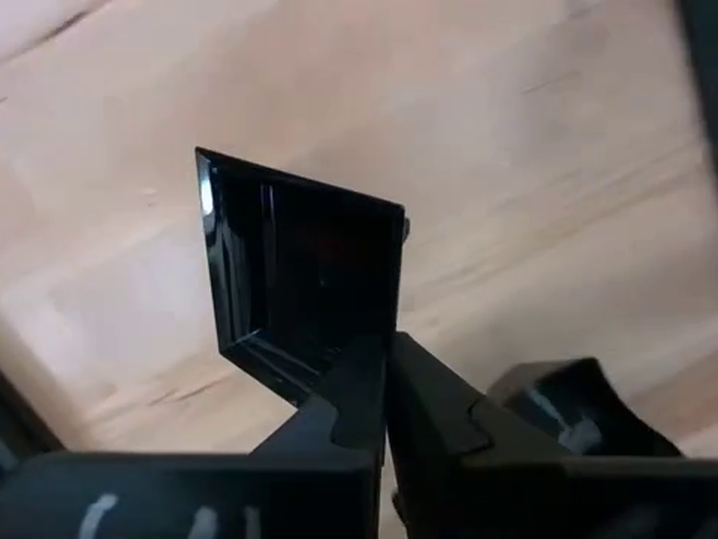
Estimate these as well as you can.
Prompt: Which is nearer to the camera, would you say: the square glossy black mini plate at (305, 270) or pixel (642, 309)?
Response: The square glossy black mini plate at (305, 270).

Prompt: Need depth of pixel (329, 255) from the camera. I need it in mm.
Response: ~119 mm.

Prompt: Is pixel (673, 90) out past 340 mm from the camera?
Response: No.

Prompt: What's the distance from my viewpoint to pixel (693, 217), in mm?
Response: ~181 mm.

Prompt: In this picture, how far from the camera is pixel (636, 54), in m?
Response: ~0.163 m.

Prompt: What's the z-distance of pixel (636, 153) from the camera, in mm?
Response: ~173 mm.

